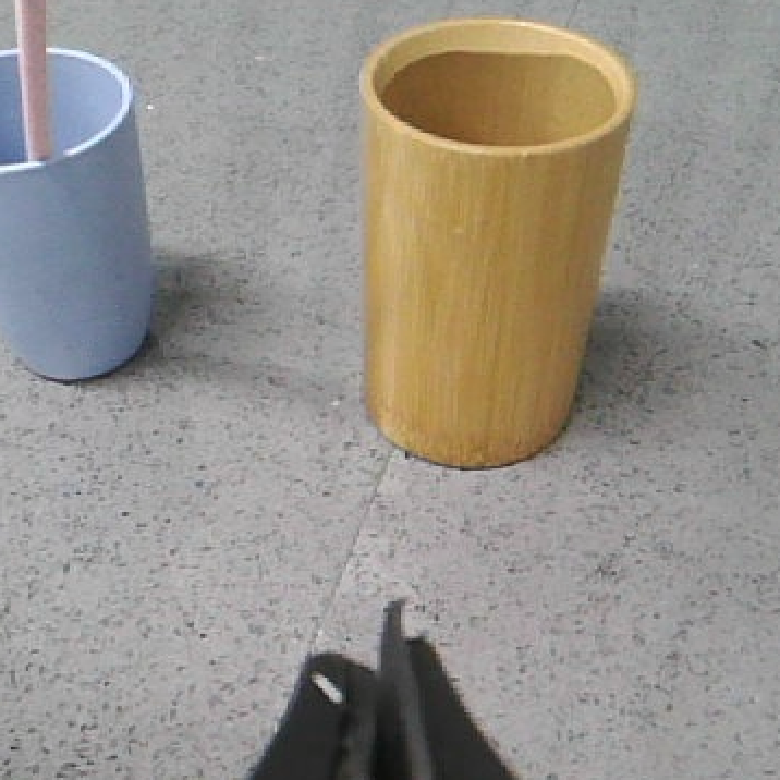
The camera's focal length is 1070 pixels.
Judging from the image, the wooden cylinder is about 0.149 metres long.
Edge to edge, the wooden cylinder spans 0.077 metres.
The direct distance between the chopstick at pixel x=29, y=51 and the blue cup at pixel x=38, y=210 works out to 0.063 metres.
